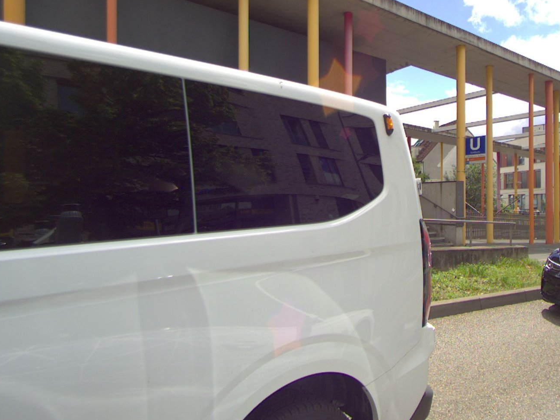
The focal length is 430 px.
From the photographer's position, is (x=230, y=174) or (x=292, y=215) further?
(x=292, y=215)

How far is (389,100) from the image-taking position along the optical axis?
6.77 ft

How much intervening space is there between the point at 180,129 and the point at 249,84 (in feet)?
0.92

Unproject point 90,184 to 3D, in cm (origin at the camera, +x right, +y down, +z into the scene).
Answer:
(-55, -8, 133)

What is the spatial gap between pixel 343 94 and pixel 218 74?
23.6 inches

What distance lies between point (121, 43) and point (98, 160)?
15.9 inches

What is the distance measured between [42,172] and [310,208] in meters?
0.94

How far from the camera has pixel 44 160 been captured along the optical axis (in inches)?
49.9

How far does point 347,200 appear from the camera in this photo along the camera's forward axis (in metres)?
1.90

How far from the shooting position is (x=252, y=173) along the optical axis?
158 centimetres

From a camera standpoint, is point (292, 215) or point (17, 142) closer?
point (17, 142)

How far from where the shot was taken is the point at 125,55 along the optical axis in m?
1.45

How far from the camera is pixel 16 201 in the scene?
1220 mm

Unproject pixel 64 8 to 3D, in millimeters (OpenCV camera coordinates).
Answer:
(-638, -581, 1342)

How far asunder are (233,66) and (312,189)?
1.82ft

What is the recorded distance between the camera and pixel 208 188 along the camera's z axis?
141 cm

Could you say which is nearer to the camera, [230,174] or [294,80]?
[230,174]

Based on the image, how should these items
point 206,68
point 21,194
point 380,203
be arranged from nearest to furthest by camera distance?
point 21,194
point 206,68
point 380,203

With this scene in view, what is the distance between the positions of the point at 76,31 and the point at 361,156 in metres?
1.22

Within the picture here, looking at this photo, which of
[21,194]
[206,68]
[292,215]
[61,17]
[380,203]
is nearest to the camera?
[21,194]

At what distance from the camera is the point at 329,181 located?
6.25 feet

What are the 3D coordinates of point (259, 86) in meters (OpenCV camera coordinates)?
(-0.08, -0.47, 1.69)

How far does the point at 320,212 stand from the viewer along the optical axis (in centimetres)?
173
